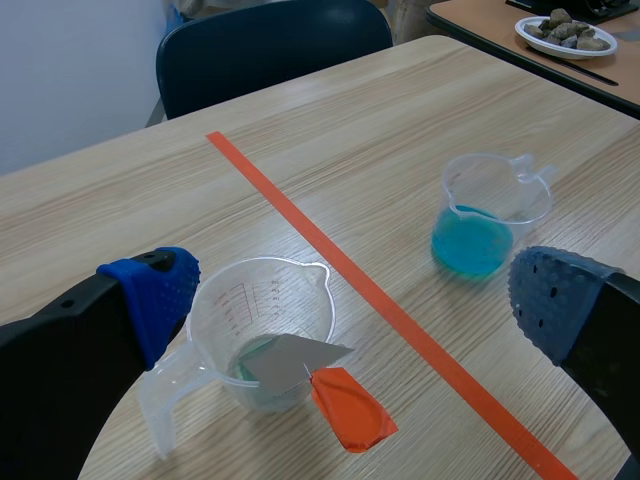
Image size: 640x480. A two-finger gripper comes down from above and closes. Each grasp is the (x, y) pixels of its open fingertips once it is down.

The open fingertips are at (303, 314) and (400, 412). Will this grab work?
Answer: No

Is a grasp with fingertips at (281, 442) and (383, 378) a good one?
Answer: Yes

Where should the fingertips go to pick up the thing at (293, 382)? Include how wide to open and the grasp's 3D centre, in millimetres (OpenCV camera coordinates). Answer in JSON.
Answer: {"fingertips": [[280, 411], [351, 360]], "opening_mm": 41, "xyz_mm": [-3, 64, 183]}

